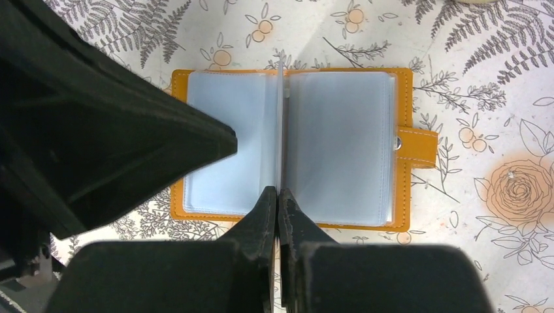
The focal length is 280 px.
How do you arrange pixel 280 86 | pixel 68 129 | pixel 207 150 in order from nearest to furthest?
pixel 68 129 → pixel 207 150 → pixel 280 86

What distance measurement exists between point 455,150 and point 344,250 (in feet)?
0.595

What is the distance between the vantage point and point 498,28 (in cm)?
17.6

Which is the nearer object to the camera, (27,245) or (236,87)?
(27,245)

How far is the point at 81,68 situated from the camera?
84mm

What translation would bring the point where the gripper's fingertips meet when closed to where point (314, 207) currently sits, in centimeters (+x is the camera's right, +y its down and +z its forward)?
(2.2, 1.1, 2.7)

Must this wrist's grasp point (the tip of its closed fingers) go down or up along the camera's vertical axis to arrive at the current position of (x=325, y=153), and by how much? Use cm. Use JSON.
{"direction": "up", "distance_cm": 2.2}

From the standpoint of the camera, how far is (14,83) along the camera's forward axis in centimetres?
7.3

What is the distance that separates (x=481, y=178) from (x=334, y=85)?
0.365 feet

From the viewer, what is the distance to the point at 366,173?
0.171m

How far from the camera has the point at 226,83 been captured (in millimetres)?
180

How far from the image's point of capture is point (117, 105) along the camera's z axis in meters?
0.092

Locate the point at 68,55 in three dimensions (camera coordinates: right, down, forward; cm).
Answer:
(-6.2, -3.1, 8.2)

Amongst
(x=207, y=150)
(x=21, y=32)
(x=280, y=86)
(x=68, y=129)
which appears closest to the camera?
(x=21, y=32)

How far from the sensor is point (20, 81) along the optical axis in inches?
2.90

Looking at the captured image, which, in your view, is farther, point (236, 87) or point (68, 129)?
point (236, 87)

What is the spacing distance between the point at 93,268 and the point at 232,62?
184 mm

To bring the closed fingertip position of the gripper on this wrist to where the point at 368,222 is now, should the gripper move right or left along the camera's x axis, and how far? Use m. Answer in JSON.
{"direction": "right", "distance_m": 0.055}

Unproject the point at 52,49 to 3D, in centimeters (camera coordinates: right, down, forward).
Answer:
(-6.2, -3.0, 7.7)

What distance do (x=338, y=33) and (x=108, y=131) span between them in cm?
15.2

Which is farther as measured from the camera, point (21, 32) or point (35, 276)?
point (35, 276)

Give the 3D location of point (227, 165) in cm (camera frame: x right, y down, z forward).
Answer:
(-3.3, 0.4, 17.9)

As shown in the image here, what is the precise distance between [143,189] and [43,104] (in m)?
0.058

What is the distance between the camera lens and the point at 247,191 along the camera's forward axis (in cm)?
17.8

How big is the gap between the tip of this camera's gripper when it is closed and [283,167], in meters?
0.031

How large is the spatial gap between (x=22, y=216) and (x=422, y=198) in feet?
0.653

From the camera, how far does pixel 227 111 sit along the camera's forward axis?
7.05 inches
